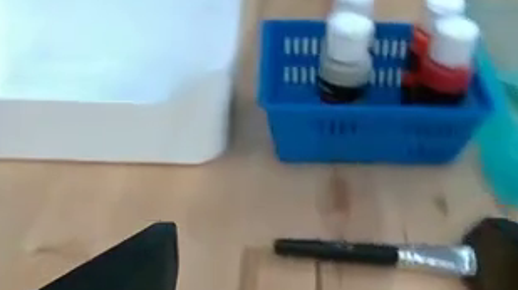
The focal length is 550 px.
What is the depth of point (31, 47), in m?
0.43
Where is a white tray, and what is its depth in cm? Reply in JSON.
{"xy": [89, 79], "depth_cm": 44.5}
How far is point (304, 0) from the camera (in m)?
0.57
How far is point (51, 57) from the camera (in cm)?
44.4
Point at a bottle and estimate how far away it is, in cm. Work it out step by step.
Location: (344, 77)
Endpoints: (343, 103), (347, 13)
Span in the image = sqrt((347 - 343)^2 + (103 - 13)^2) = 90 px
Physical span: about 5.6 cm
Distance from the camera = focal length * physical span / span in the image = 550 * 5.6 / 90 = 34.2 cm
